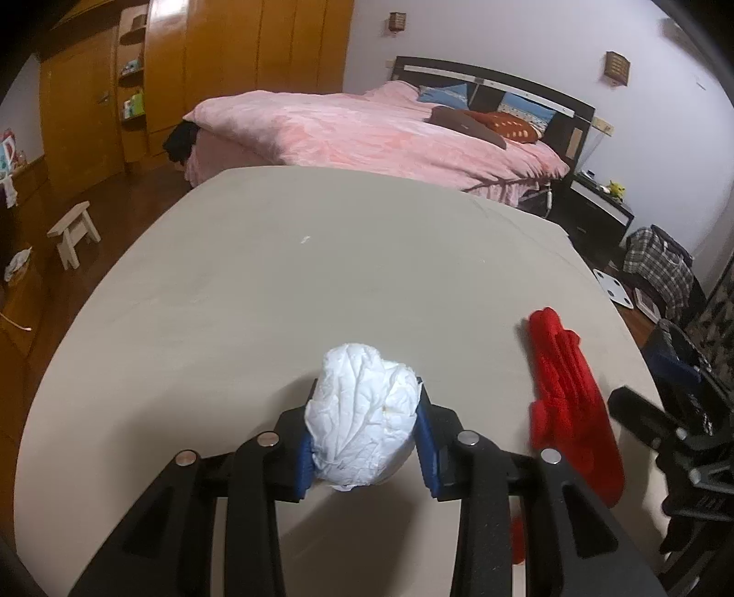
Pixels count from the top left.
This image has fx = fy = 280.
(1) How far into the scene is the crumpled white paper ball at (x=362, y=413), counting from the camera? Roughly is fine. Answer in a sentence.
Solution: The range from the camera to the crumpled white paper ball at (x=362, y=413) is 8 cm.
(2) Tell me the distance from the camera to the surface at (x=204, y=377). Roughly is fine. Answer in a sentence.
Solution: Relative to the camera, the surface at (x=204, y=377) sits at a depth of 14 cm.
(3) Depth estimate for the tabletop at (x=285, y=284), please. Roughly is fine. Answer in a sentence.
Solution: In camera coordinates, the tabletop at (x=285, y=284) has a depth of 20 cm.
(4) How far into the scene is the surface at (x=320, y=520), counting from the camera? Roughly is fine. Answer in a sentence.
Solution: The distance between the lens and the surface at (x=320, y=520) is 10 cm.
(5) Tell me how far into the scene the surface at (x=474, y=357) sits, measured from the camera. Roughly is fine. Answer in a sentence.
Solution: The distance from the camera to the surface at (x=474, y=357) is 17 cm.
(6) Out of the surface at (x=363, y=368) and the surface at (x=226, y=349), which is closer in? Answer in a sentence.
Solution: Out of the surface at (x=363, y=368) and the surface at (x=226, y=349), closest to the camera is the surface at (x=363, y=368).
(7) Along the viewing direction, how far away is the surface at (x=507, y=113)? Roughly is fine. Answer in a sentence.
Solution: From the look of it, the surface at (x=507, y=113) is 141 cm from the camera.
